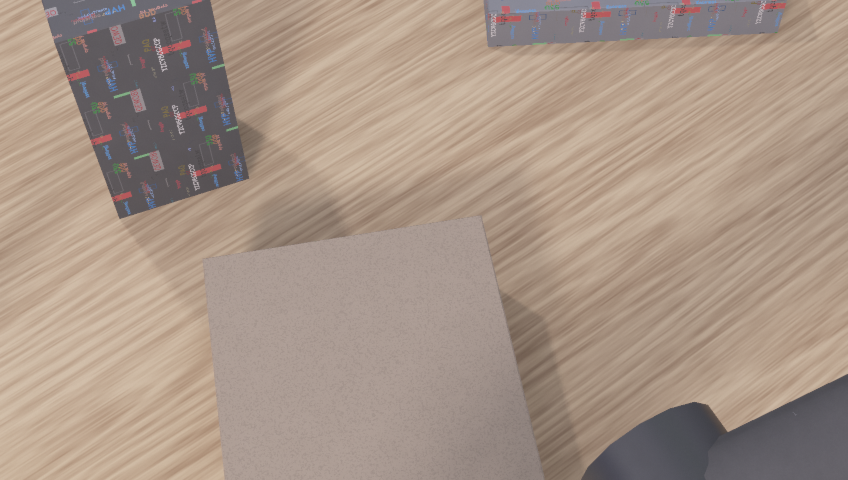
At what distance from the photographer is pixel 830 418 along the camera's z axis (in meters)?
0.425

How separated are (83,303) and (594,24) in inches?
14.93

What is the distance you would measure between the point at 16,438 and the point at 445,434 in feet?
0.836

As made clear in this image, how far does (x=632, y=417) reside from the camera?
2.526 ft

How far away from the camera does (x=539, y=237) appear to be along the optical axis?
2.751ft

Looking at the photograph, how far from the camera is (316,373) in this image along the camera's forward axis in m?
0.715

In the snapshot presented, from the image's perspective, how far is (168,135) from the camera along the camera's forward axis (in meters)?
0.805

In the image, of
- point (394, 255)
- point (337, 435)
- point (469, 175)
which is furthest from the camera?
point (469, 175)

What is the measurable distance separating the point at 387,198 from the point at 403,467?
22.3cm

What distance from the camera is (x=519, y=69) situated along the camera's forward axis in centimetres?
91.3

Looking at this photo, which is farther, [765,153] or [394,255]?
[765,153]

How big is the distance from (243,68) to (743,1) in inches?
13.25

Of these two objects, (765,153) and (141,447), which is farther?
(765,153)

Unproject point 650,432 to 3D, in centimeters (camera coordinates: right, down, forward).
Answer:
(7.6, 6.4, 45.3)

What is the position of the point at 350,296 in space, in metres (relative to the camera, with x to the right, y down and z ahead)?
(-0.040, 0.031, 0.740)

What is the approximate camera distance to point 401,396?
0.706m

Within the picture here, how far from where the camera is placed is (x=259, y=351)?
0.722m

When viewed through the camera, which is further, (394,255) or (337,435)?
(394,255)

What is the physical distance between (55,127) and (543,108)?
322 mm

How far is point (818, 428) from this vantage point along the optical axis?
426mm

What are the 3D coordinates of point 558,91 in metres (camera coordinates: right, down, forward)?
(0.089, -0.099, 0.902)

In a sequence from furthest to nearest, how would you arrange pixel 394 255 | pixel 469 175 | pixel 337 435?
pixel 469 175 > pixel 394 255 > pixel 337 435
